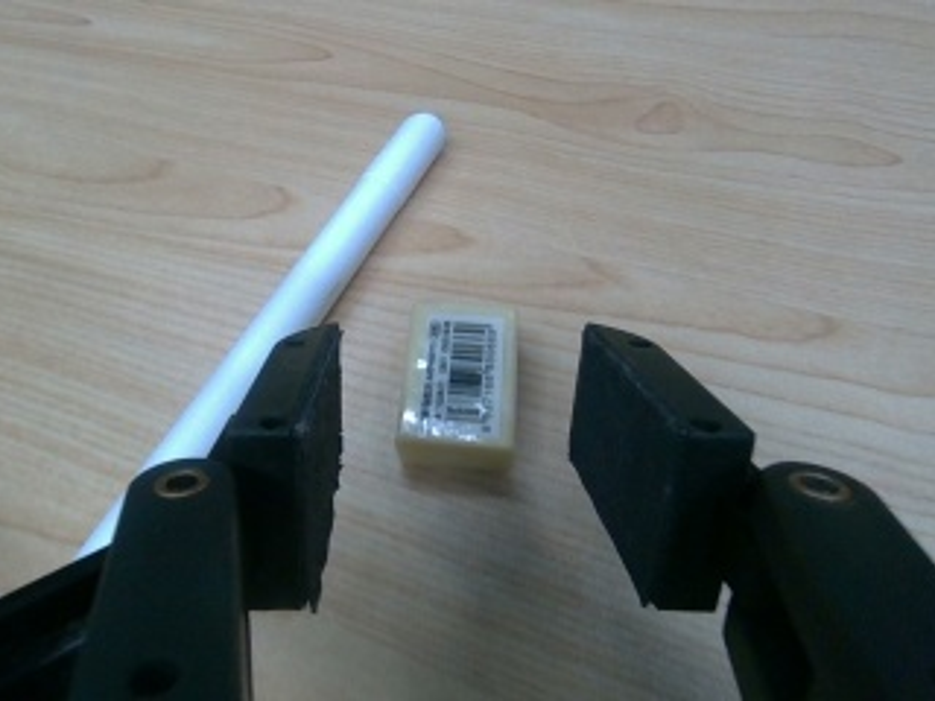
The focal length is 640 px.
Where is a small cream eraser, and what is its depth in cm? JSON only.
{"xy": [460, 384], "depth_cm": 12.5}
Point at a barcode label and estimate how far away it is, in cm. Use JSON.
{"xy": [463, 337], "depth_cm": 13.0}
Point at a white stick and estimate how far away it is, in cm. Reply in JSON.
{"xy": [299, 302], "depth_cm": 14.2}
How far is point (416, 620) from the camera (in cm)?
11.4
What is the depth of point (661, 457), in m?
0.07
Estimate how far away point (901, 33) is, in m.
0.19
